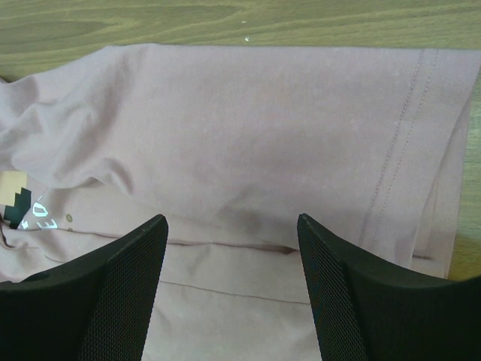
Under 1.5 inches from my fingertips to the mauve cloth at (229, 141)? Nope.
